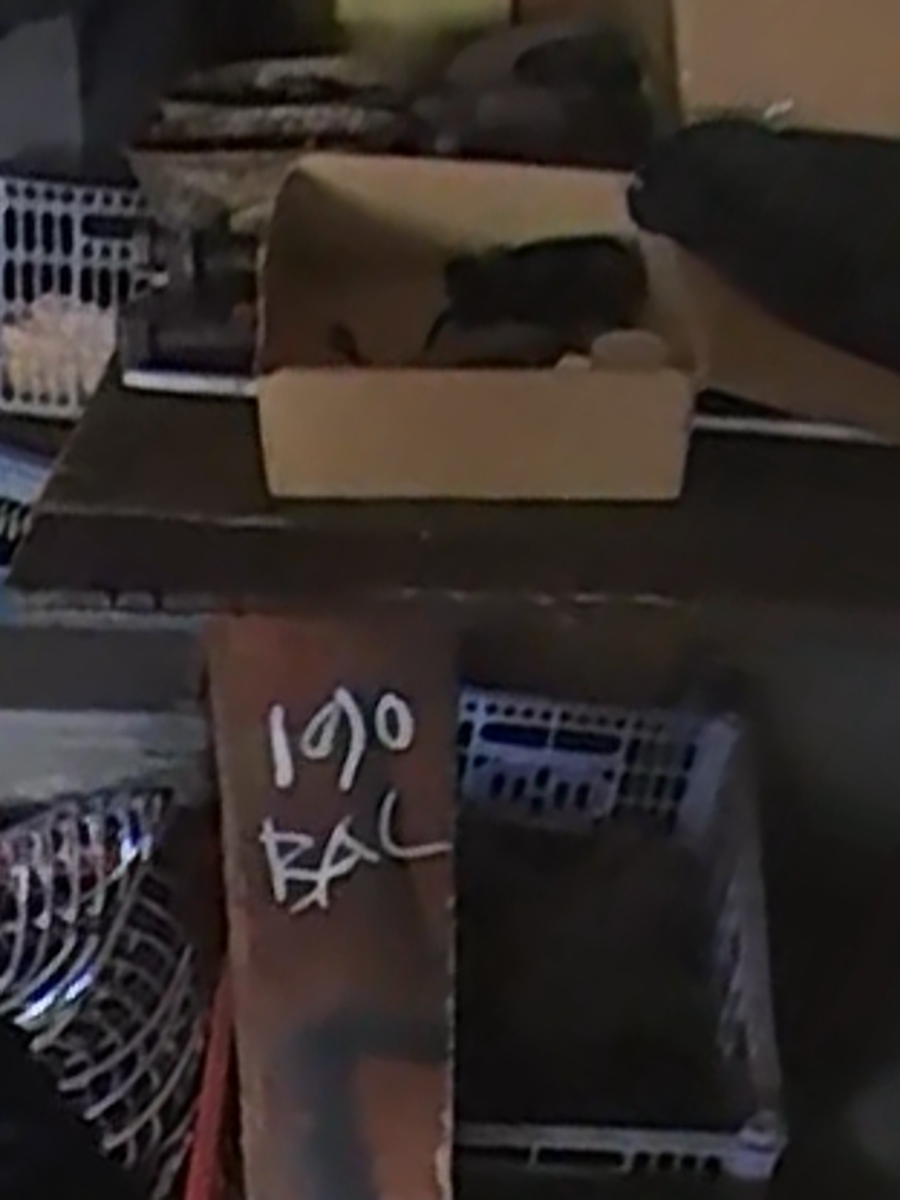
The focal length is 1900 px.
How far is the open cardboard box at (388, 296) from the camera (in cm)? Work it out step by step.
Endpoints: (256, 383), (694, 383)
Actual size ≈ 24.2 cm
Size in pixels = 694 - 256 = 438 px
Distance from the camera = focal length · actual size / size in pixels = 1900 · 24.2 / 438 = 105.0 cm
